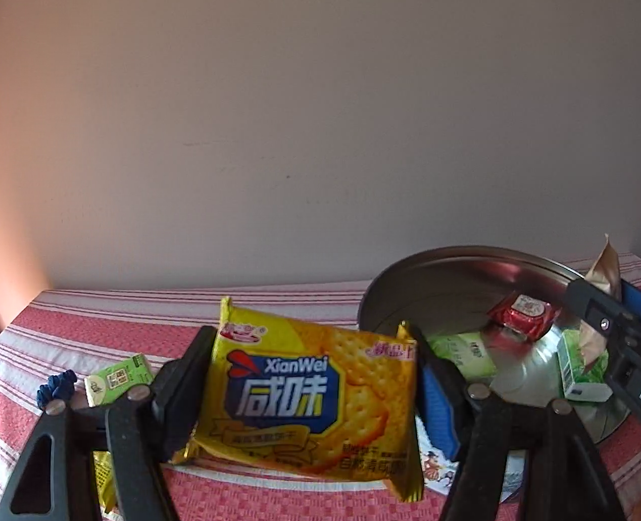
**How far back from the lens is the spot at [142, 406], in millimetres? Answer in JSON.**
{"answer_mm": 68}

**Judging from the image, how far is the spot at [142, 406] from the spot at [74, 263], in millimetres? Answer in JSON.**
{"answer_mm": 476}

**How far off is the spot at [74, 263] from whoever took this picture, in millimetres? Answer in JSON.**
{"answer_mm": 388}

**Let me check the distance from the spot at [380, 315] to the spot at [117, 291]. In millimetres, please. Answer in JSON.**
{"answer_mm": 368}

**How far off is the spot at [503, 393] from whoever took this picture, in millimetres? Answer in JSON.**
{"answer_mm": 213}

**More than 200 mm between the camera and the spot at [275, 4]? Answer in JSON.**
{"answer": true}

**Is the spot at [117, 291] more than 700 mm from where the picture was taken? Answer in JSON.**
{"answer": false}

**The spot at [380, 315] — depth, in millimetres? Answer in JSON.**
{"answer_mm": 284}

